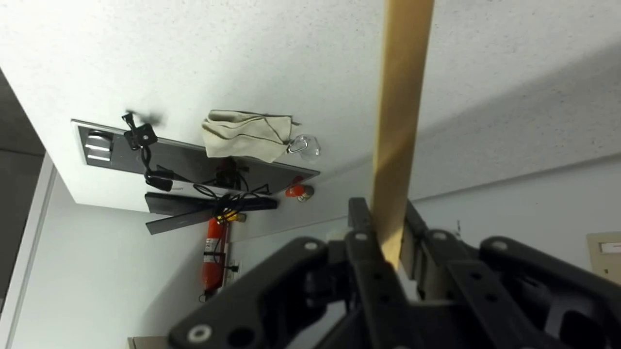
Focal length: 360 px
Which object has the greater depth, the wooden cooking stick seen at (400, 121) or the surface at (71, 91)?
Farther: the surface at (71, 91)

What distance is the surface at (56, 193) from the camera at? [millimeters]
Approximately 1563 mm.

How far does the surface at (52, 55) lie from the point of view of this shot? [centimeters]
Around 43.4 cm.

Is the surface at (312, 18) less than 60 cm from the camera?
yep

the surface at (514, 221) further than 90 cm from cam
nope

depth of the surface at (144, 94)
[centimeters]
51.8 cm from the camera.

